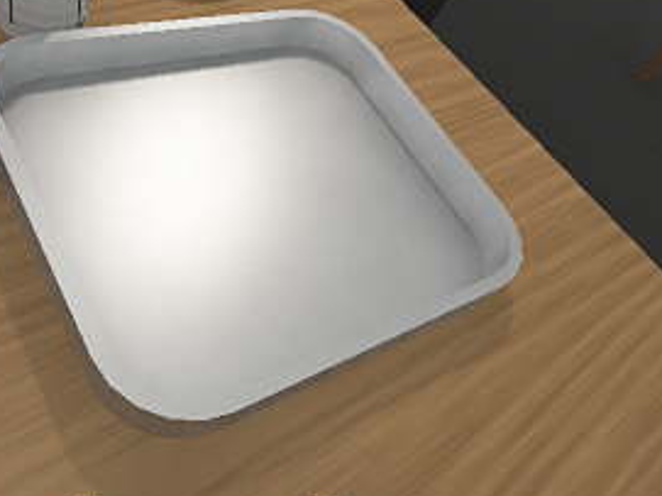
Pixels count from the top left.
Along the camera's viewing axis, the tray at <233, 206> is 12.8 inches out.
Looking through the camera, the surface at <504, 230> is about 14.7 inches away.
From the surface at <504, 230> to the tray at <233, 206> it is 6.6 inches.
